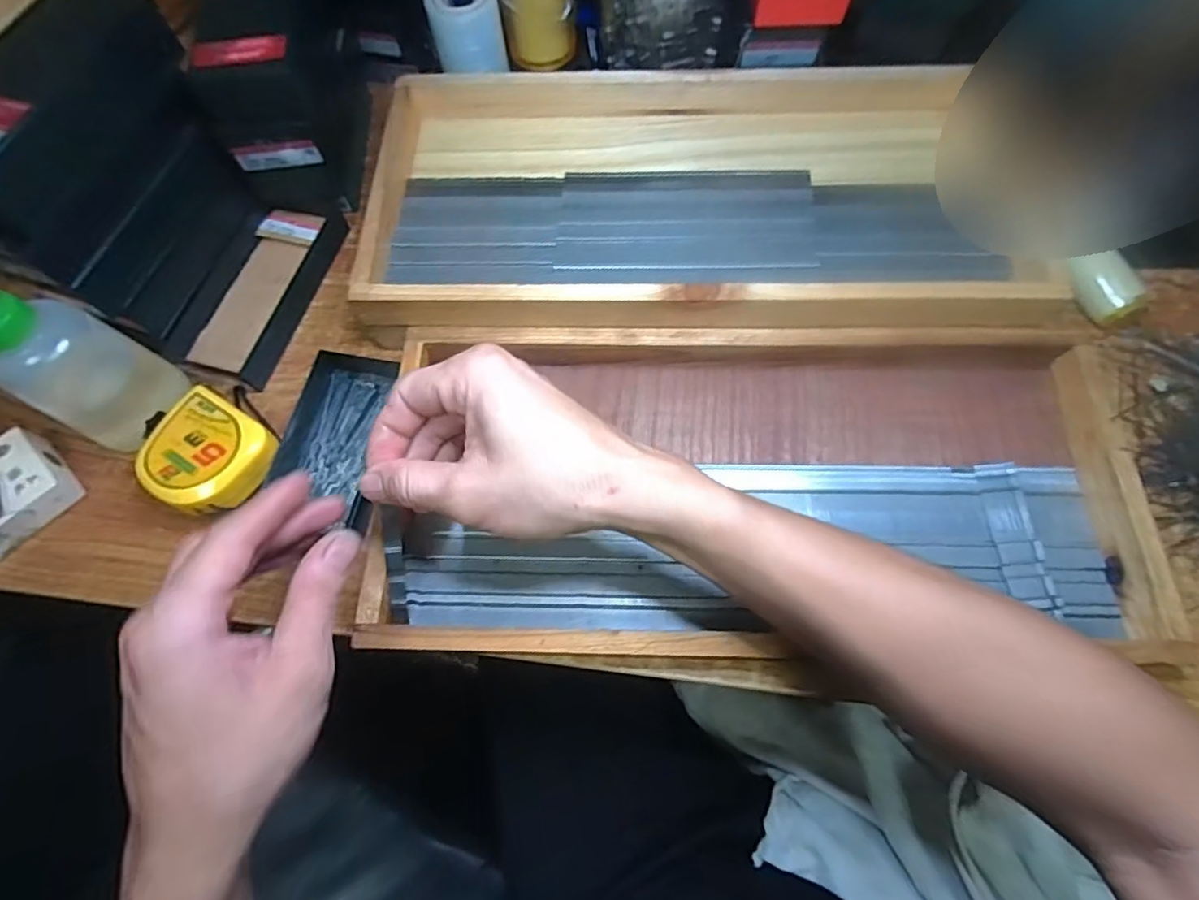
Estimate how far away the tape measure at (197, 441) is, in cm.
35.7
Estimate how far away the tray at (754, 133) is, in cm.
39.5
